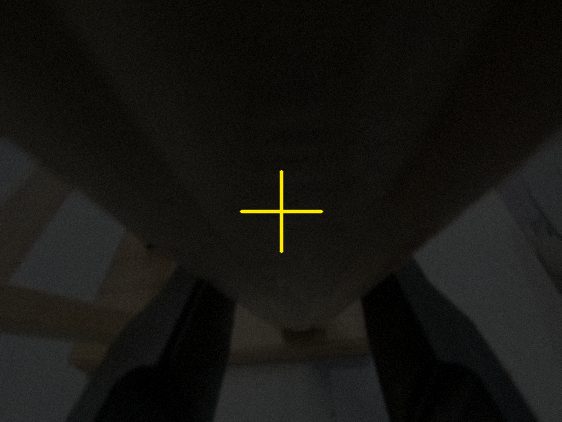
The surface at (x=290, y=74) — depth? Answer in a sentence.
It's roughly 3.1 centimetres from the lens.
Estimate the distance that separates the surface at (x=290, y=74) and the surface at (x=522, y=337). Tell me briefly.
roughly 24.7 centimetres
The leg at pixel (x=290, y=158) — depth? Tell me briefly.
Looks like 3.8 centimetres.
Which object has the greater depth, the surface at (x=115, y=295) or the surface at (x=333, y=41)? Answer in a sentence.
I'd go with the surface at (x=115, y=295).
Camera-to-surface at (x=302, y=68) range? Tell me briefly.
Roughly 3.1 centimetres from the viewpoint.
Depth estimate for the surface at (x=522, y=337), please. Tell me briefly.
Close to 18.8 centimetres.
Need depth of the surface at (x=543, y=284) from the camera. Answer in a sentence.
I'd say 20.9 centimetres.
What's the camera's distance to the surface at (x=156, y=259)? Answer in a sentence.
I'd estimate 22.0 centimetres.
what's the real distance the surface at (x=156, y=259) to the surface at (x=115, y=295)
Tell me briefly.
About 3.9 centimetres.
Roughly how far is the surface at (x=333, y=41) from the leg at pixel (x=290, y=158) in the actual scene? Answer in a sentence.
I'd say 1.5 centimetres.
